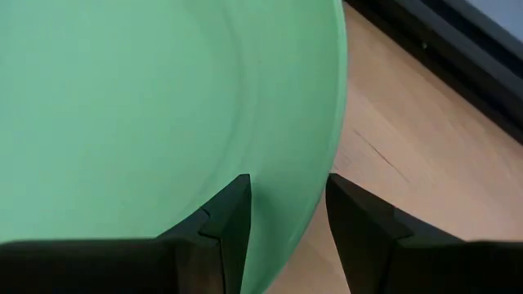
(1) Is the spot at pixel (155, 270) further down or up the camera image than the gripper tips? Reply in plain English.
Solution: The spot at pixel (155, 270) is further down in the camera image.
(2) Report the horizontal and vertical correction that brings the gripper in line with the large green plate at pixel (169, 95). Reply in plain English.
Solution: Shift it 2.1 inches to the left and 1.4 inches up.
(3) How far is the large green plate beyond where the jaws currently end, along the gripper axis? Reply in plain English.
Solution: Around 1.0 inches to go.
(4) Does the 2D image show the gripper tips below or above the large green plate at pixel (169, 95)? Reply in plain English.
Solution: In the 2D image, the gripper tips are below the large green plate at pixel (169, 95).
